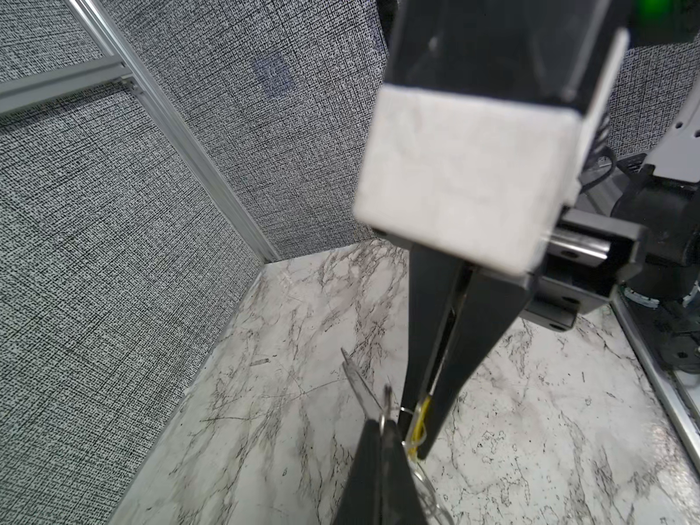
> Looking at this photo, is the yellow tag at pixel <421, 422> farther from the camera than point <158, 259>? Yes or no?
no
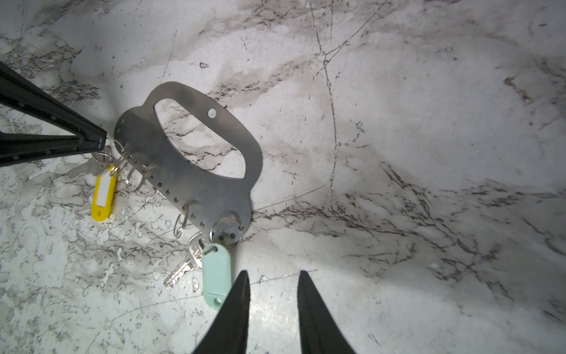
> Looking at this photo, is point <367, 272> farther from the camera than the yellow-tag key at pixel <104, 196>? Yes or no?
no
